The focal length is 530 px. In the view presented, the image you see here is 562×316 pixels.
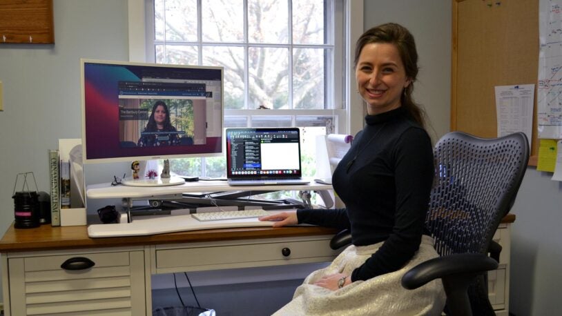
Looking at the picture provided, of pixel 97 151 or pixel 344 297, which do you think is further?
pixel 97 151

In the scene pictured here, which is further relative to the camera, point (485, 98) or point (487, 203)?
point (485, 98)

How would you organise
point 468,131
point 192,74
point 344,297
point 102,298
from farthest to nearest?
point 468,131, point 192,74, point 102,298, point 344,297

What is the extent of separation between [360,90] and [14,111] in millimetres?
1564

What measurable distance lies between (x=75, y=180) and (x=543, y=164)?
1.95 meters

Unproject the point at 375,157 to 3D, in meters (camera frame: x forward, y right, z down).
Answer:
(1.54, 0.27, 0.00)

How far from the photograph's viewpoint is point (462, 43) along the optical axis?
2734 millimetres

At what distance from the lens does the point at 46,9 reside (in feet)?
7.50

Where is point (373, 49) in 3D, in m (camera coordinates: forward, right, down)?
(1.58, 0.27, -0.32)

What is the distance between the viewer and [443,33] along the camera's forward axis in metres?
2.78

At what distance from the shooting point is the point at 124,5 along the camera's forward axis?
238cm

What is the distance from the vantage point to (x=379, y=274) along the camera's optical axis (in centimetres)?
147

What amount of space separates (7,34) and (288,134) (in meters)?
1.27

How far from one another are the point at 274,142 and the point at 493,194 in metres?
1.09

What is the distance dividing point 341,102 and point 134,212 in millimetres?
1195

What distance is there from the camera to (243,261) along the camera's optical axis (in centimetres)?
194

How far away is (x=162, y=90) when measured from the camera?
2182 mm

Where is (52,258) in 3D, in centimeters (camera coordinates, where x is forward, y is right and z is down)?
(179, -77, 34)

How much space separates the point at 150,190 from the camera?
2.07 m

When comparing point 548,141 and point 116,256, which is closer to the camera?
point 116,256

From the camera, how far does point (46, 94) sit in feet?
7.68

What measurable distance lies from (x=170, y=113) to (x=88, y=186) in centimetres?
45

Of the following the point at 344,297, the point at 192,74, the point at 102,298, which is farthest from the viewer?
the point at 192,74
